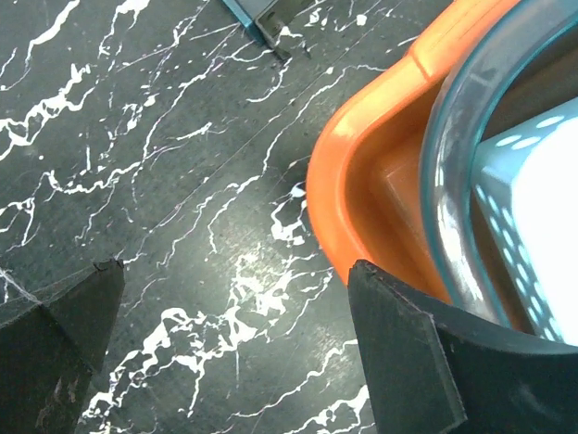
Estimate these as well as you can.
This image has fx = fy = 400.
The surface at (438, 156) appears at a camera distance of 0.15 m.
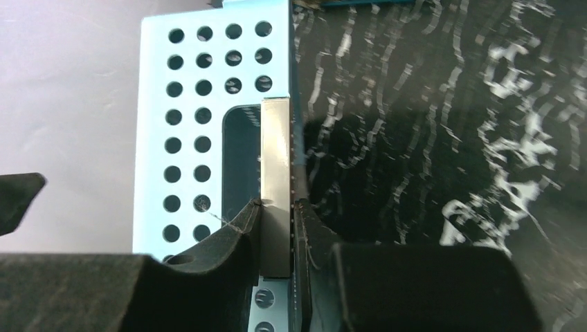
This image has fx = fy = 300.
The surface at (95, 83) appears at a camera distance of 0.56 m.
